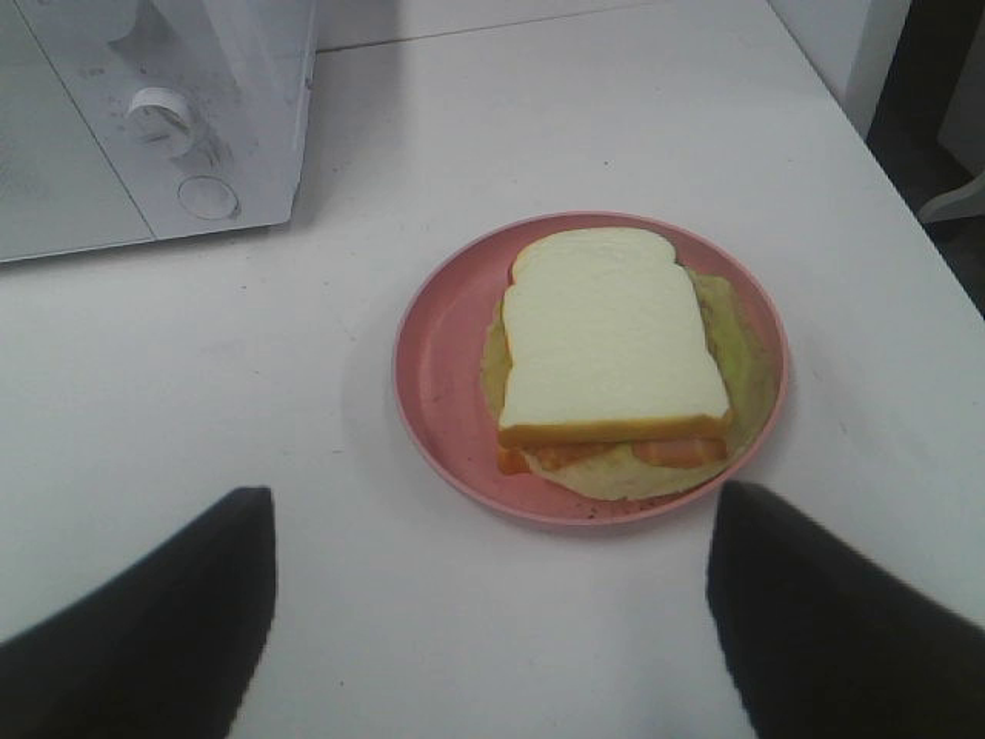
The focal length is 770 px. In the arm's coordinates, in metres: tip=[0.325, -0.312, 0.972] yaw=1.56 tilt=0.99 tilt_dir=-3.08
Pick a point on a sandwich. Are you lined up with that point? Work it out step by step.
Sandwich: at (608, 331)
Spot straight below the gripper: below the image
Error right in the image ≈ 0.044 m
Error up in the image ≈ 0.186 m
Image right, in the arm's axes = (cos(yaw), sin(yaw)) = (cos(1.56), sin(1.56)) = (0.011, 1.000)
Image up, in the arm's axes = (-sin(yaw), cos(yaw)) = (-1.000, 0.011)
Move = error right × image right + error up × image up = 0.044 × (0.011, 1.000) + 0.186 × (-1.000, 0.011) = (-0.186, 0.046) m
New position = tip + move = (0.325, -0.312) + (-0.186, 0.046) = (0.139, -0.266) m
Length of the move = √((-0.186)² + 0.046²) = 0.192 m
Lined up (within 0.02 m)? 0.192 ≥ 0.02, so no
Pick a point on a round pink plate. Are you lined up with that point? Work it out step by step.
Round pink plate: at (434, 362)
Spot straight below the gripper: below the image
Error right in the image ≈ -0.053 m
Error up in the image ≈ 0.203 m
Image right, in the arm's axes = (cos(yaw), sin(yaw)) = (cos(1.56), sin(1.56)) = (0.011, 1.000)
Image up, in the arm's axes = (-sin(yaw), cos(yaw)) = (-1.000, 0.011)
Move = error right × image right + error up × image up = -0.053 × (0.011, 1.000) + 0.203 × (-1.000, 0.011) = (-0.204, -0.051) m
New position = tip + move = (0.325, -0.312) + (-0.204, -0.051) = (0.121, -0.363) m
Length of the move = √((-0.204)² + (-0.051)²) = 0.210 m
Lined up (within 0.02 m)? 0.210 ≥ 0.02, so no
